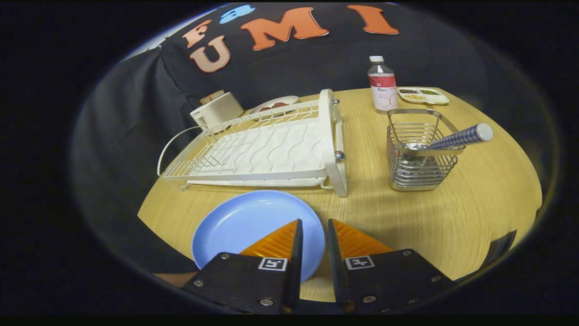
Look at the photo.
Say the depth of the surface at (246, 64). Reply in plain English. 628 millimeters from the camera.
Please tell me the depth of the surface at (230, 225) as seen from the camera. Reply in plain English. I'd say 234 millimeters.
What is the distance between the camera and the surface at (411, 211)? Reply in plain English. The depth is 155 millimeters.
